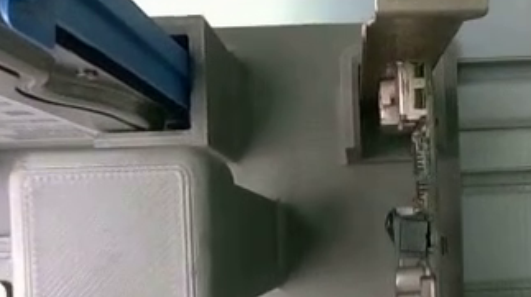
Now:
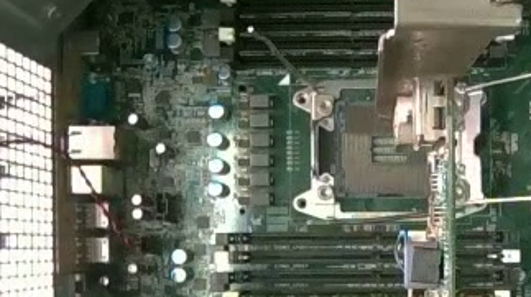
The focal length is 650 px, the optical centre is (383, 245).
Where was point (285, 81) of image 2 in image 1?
out of view
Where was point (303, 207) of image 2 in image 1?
out of view
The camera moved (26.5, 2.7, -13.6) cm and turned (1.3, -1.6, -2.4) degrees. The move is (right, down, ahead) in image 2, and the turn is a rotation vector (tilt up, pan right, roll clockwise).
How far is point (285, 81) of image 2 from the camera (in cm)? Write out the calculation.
Match in image 1: out of view, so can't triangulate
Estimated depth ≈ 34.5 cm
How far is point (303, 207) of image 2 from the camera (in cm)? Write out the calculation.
Match in image 1: out of view, so can't triangulate
Estimated depth ≈ 34.4 cm
